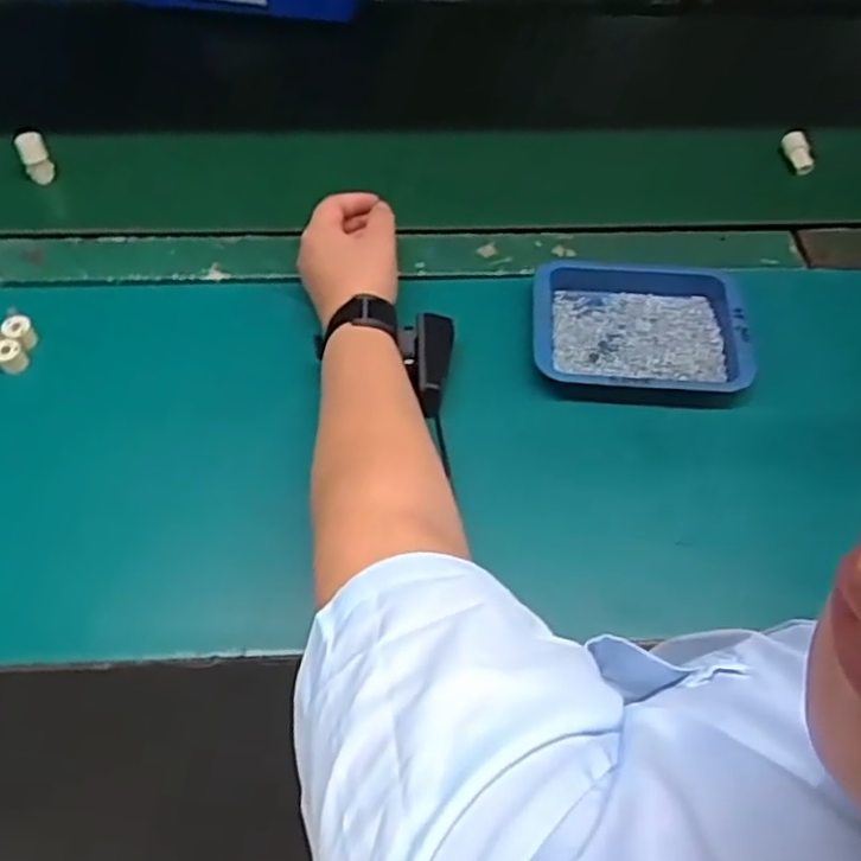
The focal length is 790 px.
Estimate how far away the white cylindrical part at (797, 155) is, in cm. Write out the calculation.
Opposite edges: (788, 132), (808, 173)
True size ≈ 4.3 cm
Apparent size = √((808 - 788)² + (173 - 132)²) = 46 px
Depth = focal length · true size / apparent size = 790 · 4.3 / 46 = 73.8 cm
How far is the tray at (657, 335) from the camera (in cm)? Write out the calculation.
Opposite edges: (532, 320), (749, 334)
True size ≈ 16.7 cm
Apparent size = √((749 - 532)² + (334 - 320)²) = 217 px
Depth = focal length · true size / apparent size = 790 · 16.7 / 217 = 60.8 cm
